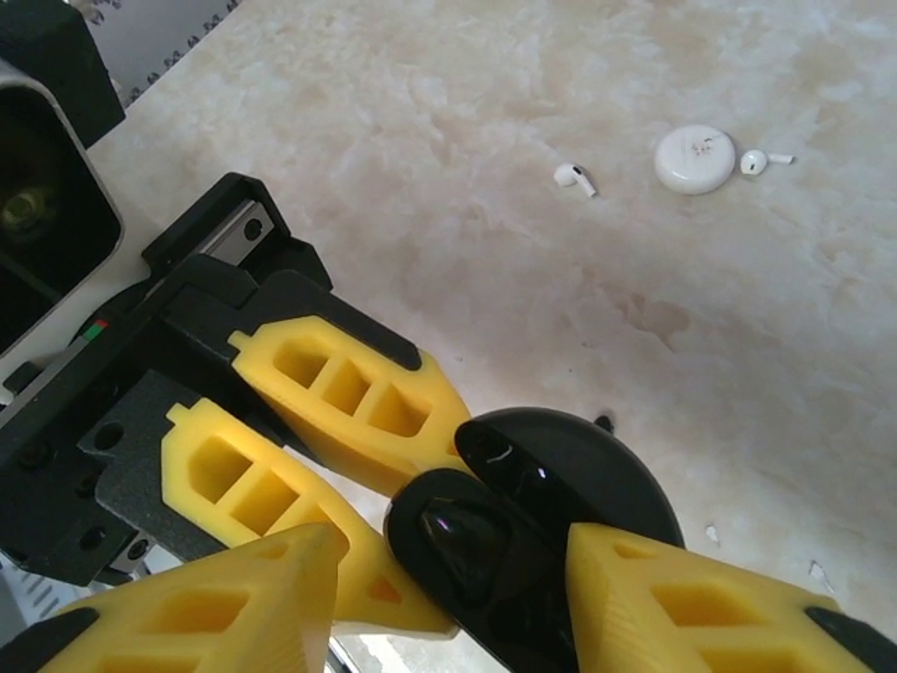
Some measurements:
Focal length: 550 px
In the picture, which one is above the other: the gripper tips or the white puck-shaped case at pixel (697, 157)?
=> the white puck-shaped case at pixel (697, 157)
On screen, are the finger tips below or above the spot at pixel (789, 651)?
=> above
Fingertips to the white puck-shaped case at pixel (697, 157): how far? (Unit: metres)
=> ~0.343 m
